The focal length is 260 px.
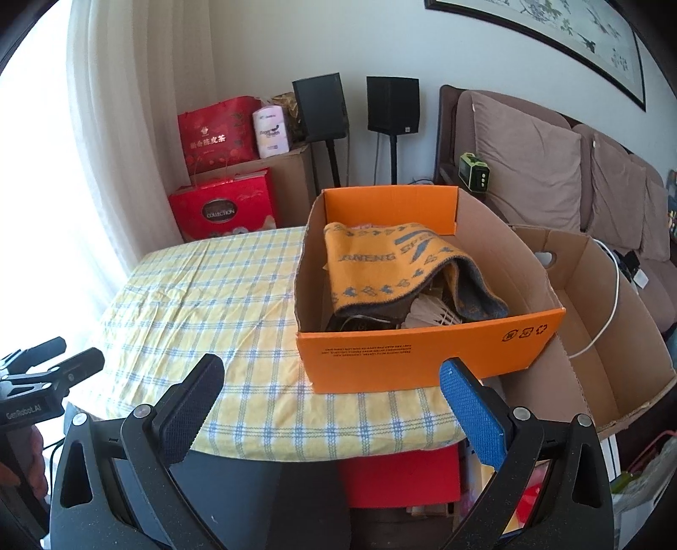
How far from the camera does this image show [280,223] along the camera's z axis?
79.9 cm

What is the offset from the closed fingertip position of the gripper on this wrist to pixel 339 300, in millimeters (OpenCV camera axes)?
(6, -20, 101)

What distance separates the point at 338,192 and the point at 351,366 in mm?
294

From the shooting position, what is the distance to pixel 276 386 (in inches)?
9.80

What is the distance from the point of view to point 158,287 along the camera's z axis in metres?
0.41

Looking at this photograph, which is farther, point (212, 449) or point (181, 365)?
point (181, 365)

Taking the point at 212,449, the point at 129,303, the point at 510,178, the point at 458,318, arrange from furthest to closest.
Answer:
1. the point at 510,178
2. the point at 129,303
3. the point at 458,318
4. the point at 212,449

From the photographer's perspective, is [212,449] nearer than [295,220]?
Yes

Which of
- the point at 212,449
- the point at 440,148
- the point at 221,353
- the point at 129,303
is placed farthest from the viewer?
the point at 440,148

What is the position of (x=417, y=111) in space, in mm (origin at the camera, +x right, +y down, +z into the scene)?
(312, -617, 761)

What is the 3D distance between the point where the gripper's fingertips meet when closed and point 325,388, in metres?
0.12

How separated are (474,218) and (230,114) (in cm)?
68.5

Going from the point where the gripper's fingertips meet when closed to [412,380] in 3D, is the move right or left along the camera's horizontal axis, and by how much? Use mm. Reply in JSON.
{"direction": "right", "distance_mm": 72}

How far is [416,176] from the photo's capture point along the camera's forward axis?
3.460 ft

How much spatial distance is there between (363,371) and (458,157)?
989mm

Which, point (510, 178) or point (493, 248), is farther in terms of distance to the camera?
point (510, 178)

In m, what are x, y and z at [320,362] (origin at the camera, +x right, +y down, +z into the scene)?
(-0.009, 0.063, 0.197)

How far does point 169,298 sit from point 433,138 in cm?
110.9

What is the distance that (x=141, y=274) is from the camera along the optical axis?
45.0 cm

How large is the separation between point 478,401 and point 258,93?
3.926 feet

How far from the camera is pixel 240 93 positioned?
0.85 metres

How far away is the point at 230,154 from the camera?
67.0cm

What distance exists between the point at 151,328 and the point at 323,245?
30.0 cm

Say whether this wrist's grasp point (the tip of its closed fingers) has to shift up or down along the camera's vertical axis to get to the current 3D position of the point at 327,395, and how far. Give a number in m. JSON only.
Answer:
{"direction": "down", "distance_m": 0.075}

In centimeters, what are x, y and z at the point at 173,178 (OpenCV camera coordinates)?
(-51.2, -33.1, 68.2)

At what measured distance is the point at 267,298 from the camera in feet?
1.17

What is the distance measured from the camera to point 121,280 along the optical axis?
48.0 centimetres
